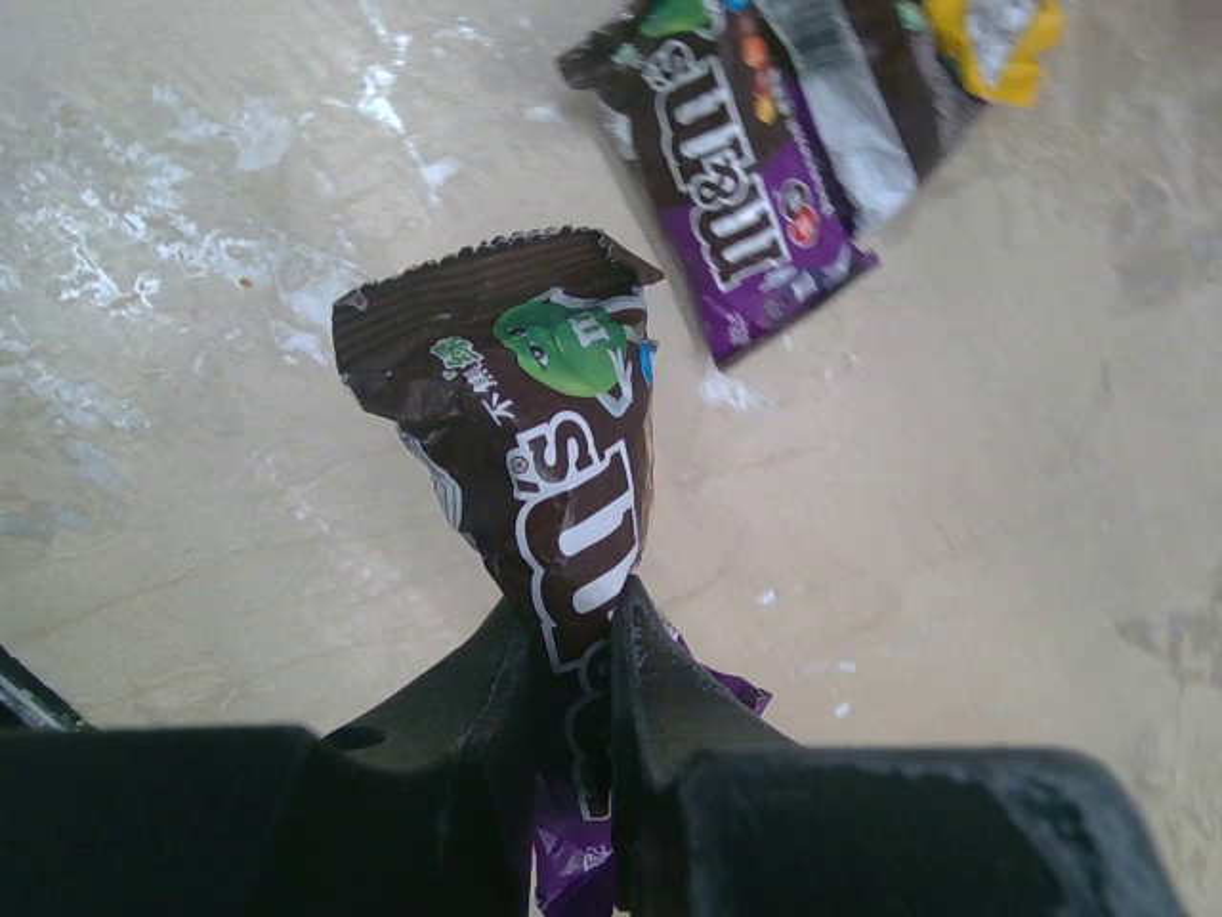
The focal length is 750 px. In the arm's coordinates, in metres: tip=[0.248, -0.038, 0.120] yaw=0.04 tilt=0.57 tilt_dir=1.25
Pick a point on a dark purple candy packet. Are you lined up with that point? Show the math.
Dark purple candy packet: at (564, 469)
Spot straight below the gripper: (520, 441)
Offset right in the picture ≈ -0.009 m (measured parallel to the ground, though from here the point appears right of the landing spot)
Offset up in the picture ≈ 0.037 m (measured parallel to the ground, though from here the point appears below the landing spot)
Picture right, in the arm's axes = (cos(yaw), sin(yaw)) = (cos(0.04), sin(0.04)) = (0.999, 0.040)
Picture up, in the arm's axes = (-sin(yaw), cos(yaw)) = (-0.040, 0.999)
Move = offset right · picture right + offset up · picture up = -0.009 · (0.999, 0.040) + 0.037 · (-0.040, 0.999) = (-0.010, 0.037) m
Target = tip + move = (0.248, -0.038) + (-0.010, 0.037) = (0.238, -0.001) m
Distance to move = √((-0.010)² + 0.037²) = 0.038 m
Lined up (within 0.02 m)? 0.038 ≥ 0.02, so no
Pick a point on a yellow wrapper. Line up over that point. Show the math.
Yellow wrapper: at (993, 39)
Spot straight below the gripper: (520, 441)
Offset right in the picture ≈ 0.137 m
Offset up in the picture ≈ 0.124 m
Picture right, in the arm's axes = (cos(yaw), sin(yaw)) = (cos(0.04), sin(0.04)) = (0.999, 0.040)
Picture up, in the arm's axes = (-sin(yaw), cos(yaw)) = (-0.040, 0.999)
Move = offset right · picture right + offset up · picture up = 0.137 · (0.999, 0.040) + 0.124 · (-0.040, 0.999) = (0.132, 0.129) m
Target = tip + move = (0.248, -0.038) + (0.132, 0.129) = (0.380, 0.091) m
Distance to move = √(0.132² + 0.129²) = 0.185 m
Lined up before the move (within 0.02 m)? 0.185 ≥ 0.02, so no
